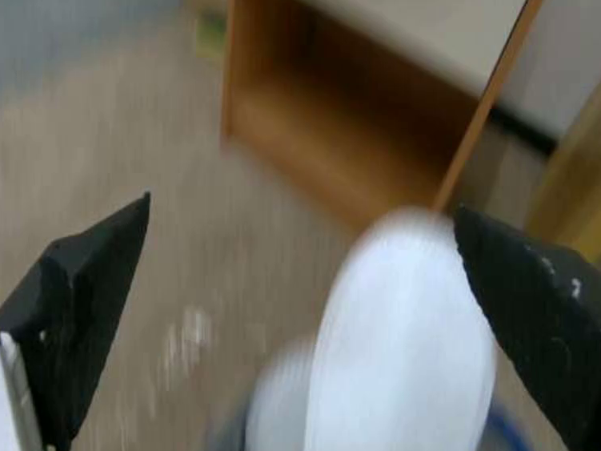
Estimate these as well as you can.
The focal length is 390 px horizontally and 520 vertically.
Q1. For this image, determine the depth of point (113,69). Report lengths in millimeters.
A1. 787 millimeters.

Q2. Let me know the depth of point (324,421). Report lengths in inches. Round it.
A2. It's roughly 9 inches from the lens.

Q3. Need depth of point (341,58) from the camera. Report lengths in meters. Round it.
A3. About 0.85 meters.

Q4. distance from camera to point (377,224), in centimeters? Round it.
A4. Depth: 65 centimeters.

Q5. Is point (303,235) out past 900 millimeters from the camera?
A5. No

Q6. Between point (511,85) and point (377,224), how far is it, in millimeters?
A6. Roughly 549 millimeters.

